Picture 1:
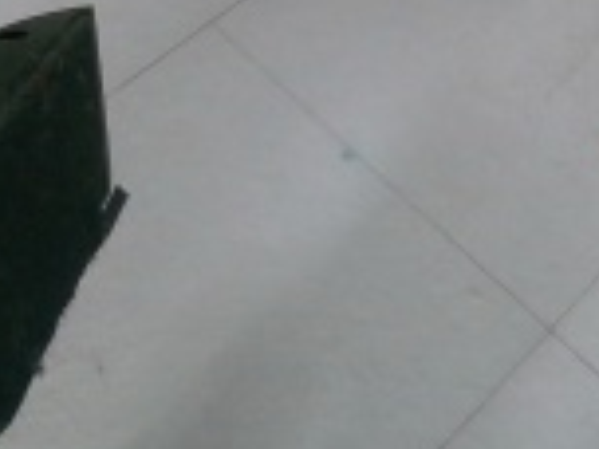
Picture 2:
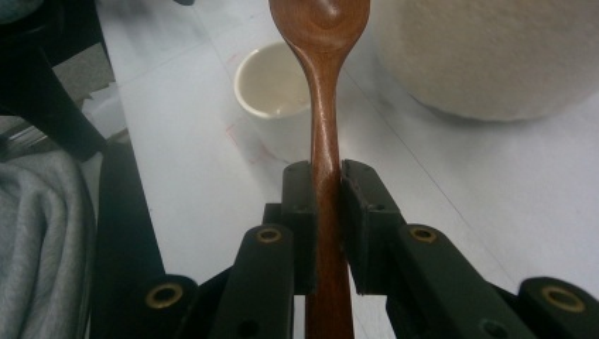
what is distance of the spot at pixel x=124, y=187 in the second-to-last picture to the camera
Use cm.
16.4 centimetres
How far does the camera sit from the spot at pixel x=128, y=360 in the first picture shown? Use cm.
15.0 centimetres
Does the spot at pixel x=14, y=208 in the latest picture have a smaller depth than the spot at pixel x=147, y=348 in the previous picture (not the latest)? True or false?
false
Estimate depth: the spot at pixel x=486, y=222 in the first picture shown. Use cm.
16.0 centimetres
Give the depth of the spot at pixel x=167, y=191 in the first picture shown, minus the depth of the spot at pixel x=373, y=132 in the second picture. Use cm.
-7.5 centimetres
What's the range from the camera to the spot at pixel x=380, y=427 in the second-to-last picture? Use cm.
14.5 centimetres
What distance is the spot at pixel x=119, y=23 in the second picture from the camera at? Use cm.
35.2 centimetres
